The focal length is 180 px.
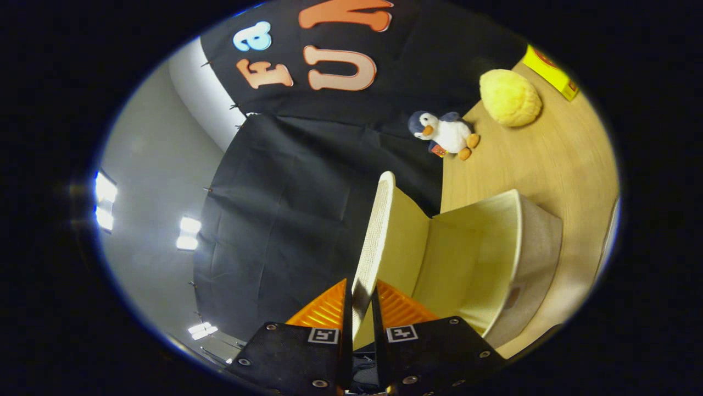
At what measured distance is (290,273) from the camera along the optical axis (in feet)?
2.851

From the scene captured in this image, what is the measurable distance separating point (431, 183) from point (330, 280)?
0.841m

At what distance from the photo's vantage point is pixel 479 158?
42.5cm

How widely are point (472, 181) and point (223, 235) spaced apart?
1.274 meters

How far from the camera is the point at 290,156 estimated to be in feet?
3.269

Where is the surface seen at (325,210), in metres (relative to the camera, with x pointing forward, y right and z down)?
(0.952, -0.170, 0.031)

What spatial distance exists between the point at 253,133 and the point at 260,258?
94.0cm

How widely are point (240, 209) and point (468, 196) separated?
3.698 feet

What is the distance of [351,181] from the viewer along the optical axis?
983mm

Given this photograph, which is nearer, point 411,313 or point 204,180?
point 411,313

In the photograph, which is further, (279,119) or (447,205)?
(279,119)

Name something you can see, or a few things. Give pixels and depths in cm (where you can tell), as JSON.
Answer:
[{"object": "yellow box", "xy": [552, 71]}, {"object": "wooden table", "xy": [554, 165]}, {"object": "cream fabric storage box", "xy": [494, 258]}, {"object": "plush penguin", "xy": [446, 133], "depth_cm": 46.2}, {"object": "round yellow cushion", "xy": [511, 97]}]

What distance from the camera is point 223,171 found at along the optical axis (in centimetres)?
94.8

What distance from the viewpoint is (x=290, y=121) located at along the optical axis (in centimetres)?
100.0

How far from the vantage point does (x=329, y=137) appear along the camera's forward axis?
0.987 m

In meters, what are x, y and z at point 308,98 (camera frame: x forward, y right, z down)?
(0.808, -0.271, -0.675)

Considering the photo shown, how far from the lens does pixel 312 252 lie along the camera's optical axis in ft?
2.963

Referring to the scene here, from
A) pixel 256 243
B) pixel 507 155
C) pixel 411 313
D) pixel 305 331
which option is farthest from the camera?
pixel 256 243
